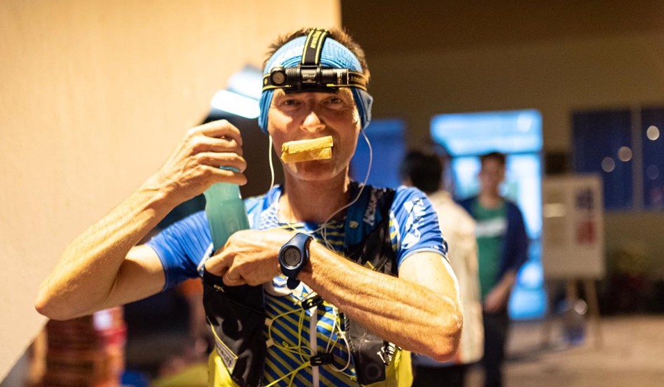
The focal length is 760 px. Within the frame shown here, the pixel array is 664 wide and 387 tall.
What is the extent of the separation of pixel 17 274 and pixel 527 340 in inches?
320

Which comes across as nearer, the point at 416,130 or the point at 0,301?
the point at 0,301

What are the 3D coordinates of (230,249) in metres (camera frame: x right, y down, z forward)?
(-0.21, 0.12, 1.59)

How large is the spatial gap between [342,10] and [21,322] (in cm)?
285

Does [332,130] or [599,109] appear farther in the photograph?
[599,109]

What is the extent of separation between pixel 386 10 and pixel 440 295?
356 cm

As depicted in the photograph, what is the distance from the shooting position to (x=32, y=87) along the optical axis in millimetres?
2110

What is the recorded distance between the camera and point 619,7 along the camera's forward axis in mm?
3806

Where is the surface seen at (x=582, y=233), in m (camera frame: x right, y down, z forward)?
(2.85, 0.45, 8.70)

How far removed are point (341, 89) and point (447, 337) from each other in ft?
1.96

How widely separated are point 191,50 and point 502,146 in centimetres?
930

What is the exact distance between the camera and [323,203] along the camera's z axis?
1804 mm

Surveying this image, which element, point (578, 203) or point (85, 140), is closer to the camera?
point (85, 140)

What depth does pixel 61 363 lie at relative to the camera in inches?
179

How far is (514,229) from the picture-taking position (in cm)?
513

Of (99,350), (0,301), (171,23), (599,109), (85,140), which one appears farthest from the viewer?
(599,109)

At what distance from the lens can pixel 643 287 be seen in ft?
29.0

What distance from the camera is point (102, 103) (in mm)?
2477

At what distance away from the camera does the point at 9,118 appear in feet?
6.62

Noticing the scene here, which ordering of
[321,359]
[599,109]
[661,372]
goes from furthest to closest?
1. [599,109]
2. [661,372]
3. [321,359]

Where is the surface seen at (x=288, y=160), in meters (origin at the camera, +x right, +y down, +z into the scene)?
(-0.09, -0.07, 1.63)

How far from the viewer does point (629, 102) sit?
527cm

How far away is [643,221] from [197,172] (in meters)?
9.96
